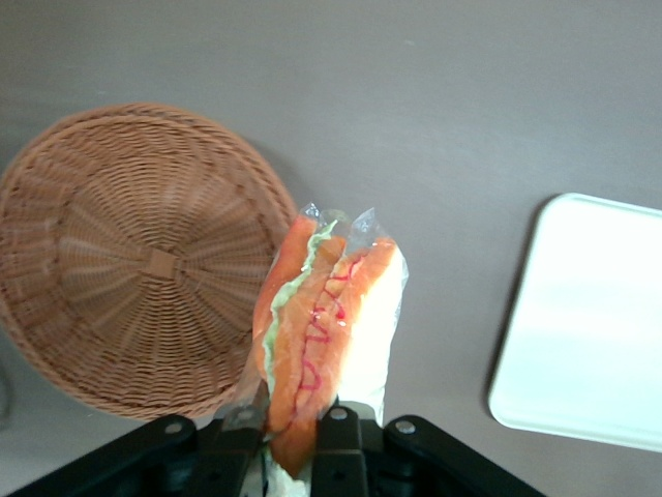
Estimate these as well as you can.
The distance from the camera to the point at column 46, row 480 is 3.5 inches.
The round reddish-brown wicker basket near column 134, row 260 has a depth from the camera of 15.6 inches.
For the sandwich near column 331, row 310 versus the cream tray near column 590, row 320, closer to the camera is the sandwich.
